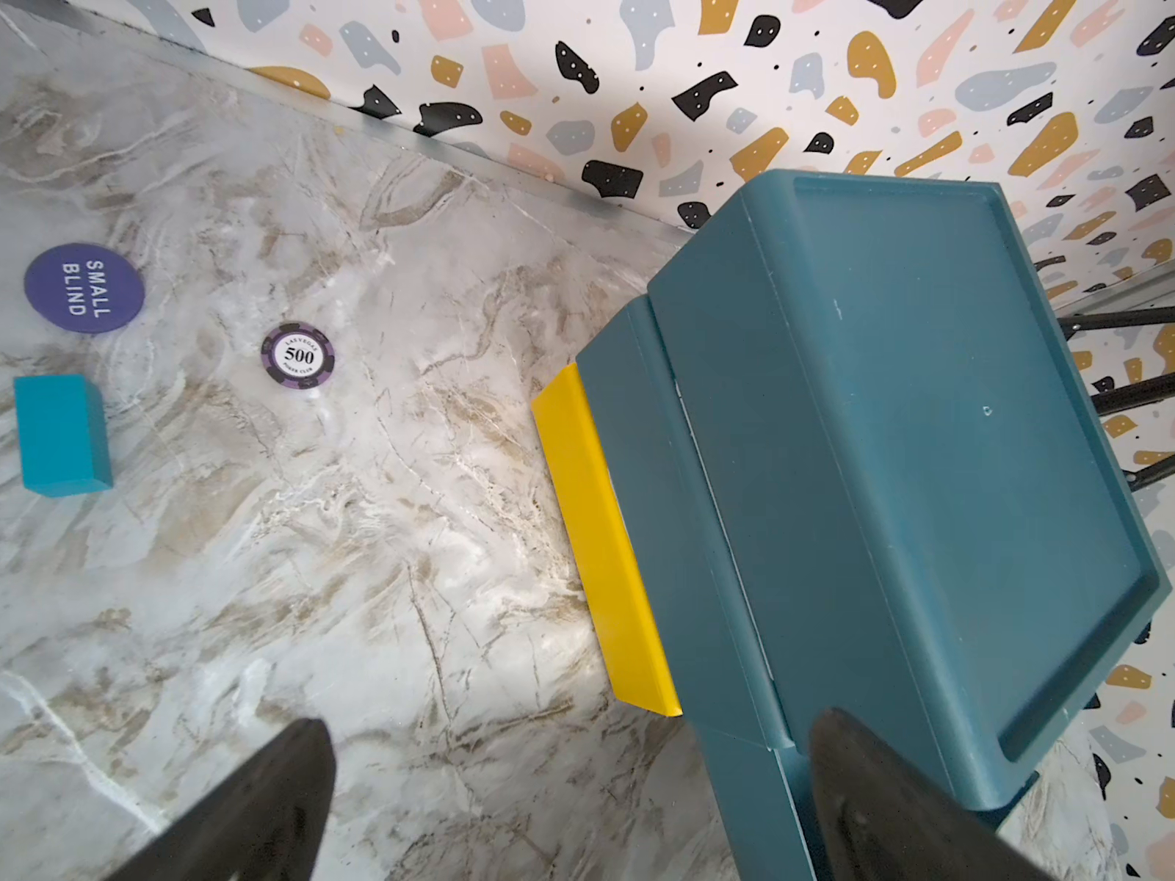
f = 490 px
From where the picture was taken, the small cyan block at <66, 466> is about 22.9 centimeters away.
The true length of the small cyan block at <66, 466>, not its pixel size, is 5.4 centimeters.
